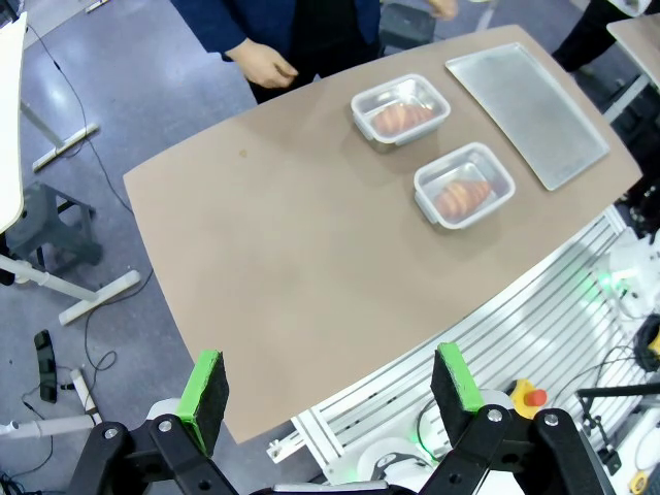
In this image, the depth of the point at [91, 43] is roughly 2.05 metres.
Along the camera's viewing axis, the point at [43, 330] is 1.45 metres out.
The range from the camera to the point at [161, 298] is 1.54 metres.
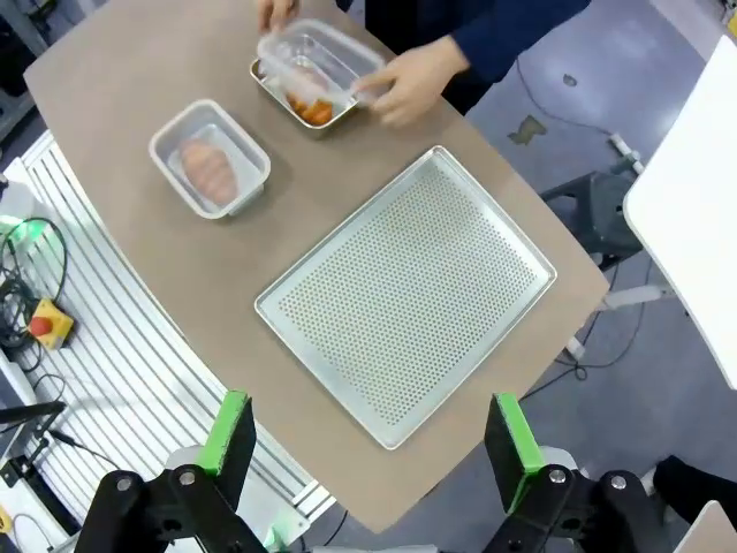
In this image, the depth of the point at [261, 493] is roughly 0.67 metres.
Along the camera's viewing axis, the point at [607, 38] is 1.95 metres out.
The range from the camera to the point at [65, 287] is 0.71 metres.
